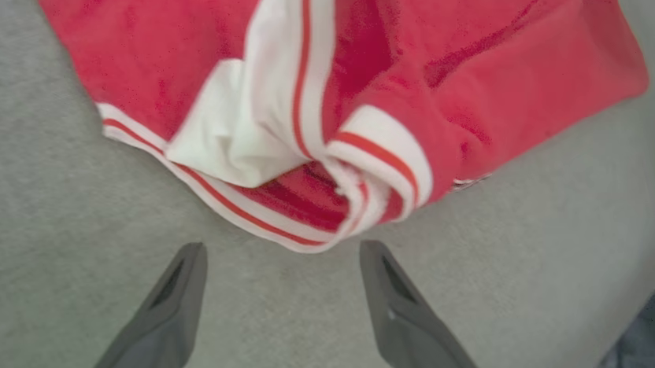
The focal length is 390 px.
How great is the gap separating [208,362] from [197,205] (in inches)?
2.92

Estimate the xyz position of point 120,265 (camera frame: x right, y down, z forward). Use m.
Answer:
(-0.095, 0.037, 0.169)

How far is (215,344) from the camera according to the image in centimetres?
17.3

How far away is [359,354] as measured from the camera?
0.656ft

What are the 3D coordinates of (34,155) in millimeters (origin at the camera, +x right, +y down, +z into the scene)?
(-140, -14, 171)

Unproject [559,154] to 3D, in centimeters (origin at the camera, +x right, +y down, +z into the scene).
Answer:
(17.6, -2.2, 31.0)

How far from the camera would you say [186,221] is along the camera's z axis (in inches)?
7.32

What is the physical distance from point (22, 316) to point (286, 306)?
116mm

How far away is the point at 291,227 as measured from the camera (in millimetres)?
195

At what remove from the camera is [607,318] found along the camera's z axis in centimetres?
28.7

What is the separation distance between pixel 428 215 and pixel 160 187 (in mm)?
154

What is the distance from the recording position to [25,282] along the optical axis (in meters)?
0.15

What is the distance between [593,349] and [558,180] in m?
0.12

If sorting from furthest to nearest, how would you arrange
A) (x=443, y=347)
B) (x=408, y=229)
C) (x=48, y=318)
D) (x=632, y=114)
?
1. (x=632, y=114)
2. (x=408, y=229)
3. (x=48, y=318)
4. (x=443, y=347)

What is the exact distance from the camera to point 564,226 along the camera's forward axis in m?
0.29

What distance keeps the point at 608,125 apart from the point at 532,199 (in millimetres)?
130

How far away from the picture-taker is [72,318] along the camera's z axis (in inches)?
6.11

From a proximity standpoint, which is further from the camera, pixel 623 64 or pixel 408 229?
pixel 623 64

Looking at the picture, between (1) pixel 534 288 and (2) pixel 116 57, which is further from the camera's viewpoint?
(1) pixel 534 288

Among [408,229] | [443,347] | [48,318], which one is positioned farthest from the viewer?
[408,229]

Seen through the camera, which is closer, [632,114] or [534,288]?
[534,288]

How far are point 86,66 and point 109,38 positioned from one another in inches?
0.71

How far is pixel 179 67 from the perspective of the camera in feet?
0.64
